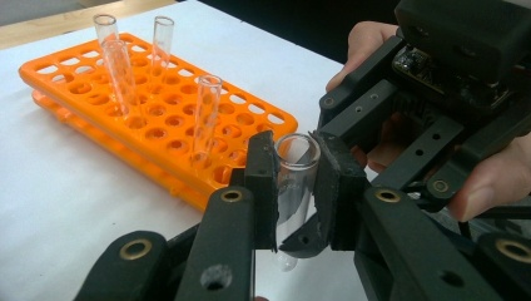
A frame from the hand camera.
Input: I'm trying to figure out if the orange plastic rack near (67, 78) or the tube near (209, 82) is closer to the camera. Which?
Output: the tube
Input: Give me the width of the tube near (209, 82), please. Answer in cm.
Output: around 1.4 cm
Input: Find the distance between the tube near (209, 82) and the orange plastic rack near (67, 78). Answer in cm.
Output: around 17.3 cm
